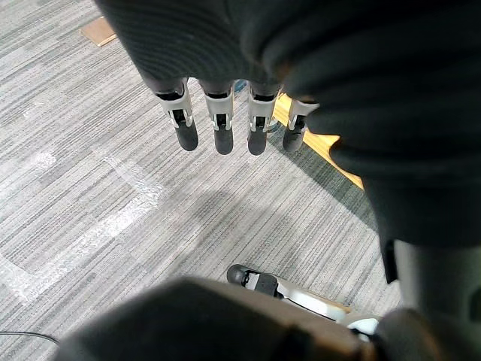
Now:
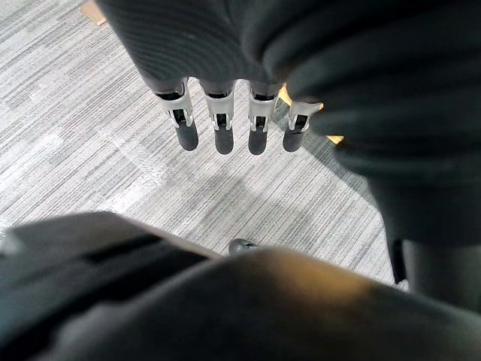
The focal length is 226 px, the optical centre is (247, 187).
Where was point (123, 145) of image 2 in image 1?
[119, 165]
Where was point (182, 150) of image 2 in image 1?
[180, 170]
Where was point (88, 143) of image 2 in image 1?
[82, 162]
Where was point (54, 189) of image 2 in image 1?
[43, 210]
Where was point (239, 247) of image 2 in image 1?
[238, 273]
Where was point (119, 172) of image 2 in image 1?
[114, 193]
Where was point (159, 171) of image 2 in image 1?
[156, 192]
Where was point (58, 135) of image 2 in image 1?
[51, 154]
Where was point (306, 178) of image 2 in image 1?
[305, 200]
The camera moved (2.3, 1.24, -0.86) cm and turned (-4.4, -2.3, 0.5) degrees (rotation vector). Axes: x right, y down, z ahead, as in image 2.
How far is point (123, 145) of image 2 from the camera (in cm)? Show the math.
Same point in image 1: (119, 165)
Lens distortion: small
Corrected for the turn = (119, 165) rotated by (4.4, 2.3, -0.5) degrees = (129, 149)
Parallax in x = 129 - 123 = 6 px, too small to triangulate
Depth ≈ 64.0 cm
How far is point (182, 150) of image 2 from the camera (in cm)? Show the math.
Same point in image 1: (180, 170)
Lens distortion: small
Corrected for the turn = (180, 170) rotated by (4.4, 2.3, -0.5) degrees = (189, 153)
Parallax in x = 189 - 182 = 7 px, too small to triangulate
Depth ≈ 64.6 cm
